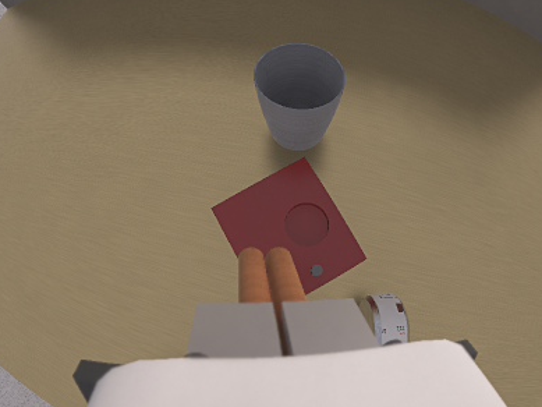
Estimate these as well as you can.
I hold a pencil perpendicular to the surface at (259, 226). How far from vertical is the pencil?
0 degrees

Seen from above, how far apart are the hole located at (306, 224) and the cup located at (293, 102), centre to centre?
13.4 cm

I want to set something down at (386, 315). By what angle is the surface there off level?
35 degrees

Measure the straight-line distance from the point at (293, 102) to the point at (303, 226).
17.0 cm

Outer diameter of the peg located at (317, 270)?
1.2 cm

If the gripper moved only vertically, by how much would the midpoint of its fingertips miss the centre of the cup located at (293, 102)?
19.0 cm

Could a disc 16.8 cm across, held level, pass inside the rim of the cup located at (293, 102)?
no

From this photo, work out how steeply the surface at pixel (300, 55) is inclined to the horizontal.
88 degrees

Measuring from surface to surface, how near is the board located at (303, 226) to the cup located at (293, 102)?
1.4 cm

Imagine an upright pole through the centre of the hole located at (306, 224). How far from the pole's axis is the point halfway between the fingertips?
6.4 cm

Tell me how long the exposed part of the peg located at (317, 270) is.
1.5 cm

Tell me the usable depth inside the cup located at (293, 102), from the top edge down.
10.5 cm

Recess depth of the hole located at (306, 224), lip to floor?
0.9 cm

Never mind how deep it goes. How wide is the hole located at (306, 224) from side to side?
5.0 cm

